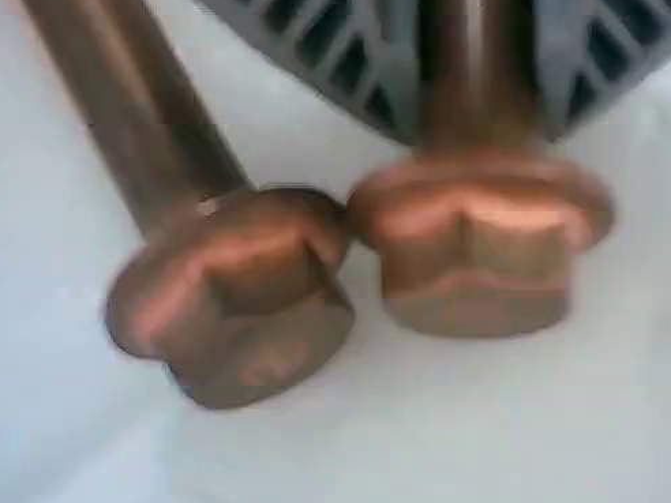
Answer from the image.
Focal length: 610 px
Compare the depth of the surface at (x=194, y=455) and the surface at (x=634, y=111). Which is farther? Return JSON. Answer: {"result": "surface at (x=194, y=455)"}
Judge whether the surface at (x=449, y=379) lies more than 100 millimetres away from the camera. Return JSON. Answer: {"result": true}
Less than 300 millimetres between the lens and the surface at (x=596, y=271)? Return JSON. Answer: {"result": true}
Tell me how far into the scene the surface at (x=228, y=460) sits, measured from the camera. In mm, please. No need to be exact. Return JSON. Answer: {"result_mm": 143}
what is distance between the surface at (x=228, y=460) and the surface at (x=449, y=379)
In mm, please. No need to be exact. Return JSON. Answer: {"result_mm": 54}
